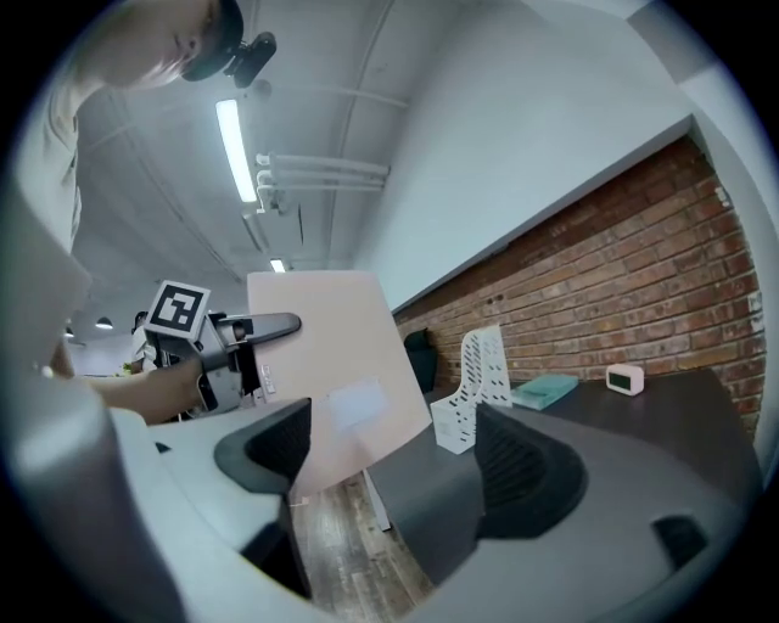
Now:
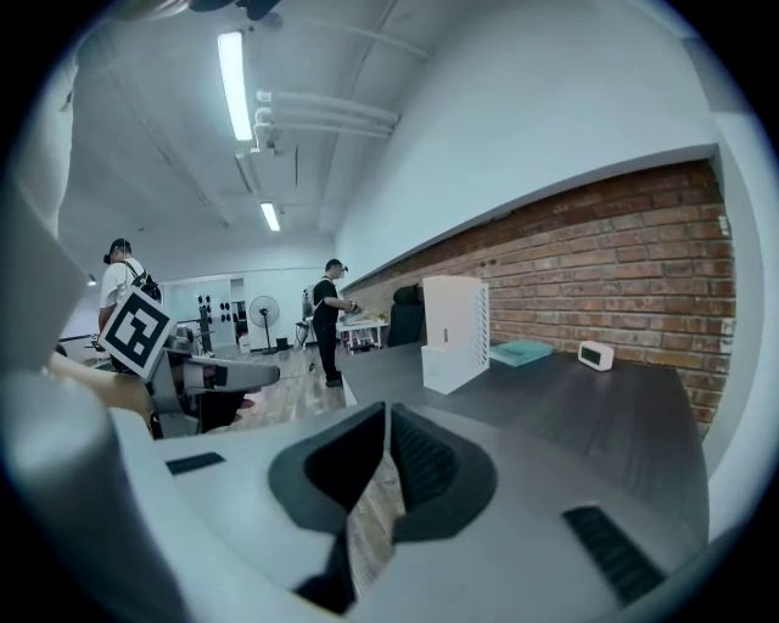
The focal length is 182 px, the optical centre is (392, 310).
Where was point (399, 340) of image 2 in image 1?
hidden
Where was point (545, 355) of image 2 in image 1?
[571, 389]
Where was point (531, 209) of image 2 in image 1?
[528, 238]
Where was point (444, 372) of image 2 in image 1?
[456, 430]
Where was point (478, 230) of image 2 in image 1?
[480, 268]
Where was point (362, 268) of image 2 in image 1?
hidden
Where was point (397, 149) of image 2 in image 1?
[391, 199]
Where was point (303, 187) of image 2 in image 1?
[309, 244]
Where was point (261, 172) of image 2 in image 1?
[268, 231]
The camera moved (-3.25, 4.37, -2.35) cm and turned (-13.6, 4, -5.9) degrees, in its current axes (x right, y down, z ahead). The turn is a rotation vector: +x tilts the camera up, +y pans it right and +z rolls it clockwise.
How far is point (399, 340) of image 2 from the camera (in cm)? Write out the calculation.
In image 1: hidden, so can't triangulate
Depth: about 159.5 cm
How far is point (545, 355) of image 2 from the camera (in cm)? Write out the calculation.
In image 1: (571, 389)
Lens distortion: too large to triangulate
Depth: about 61.9 cm
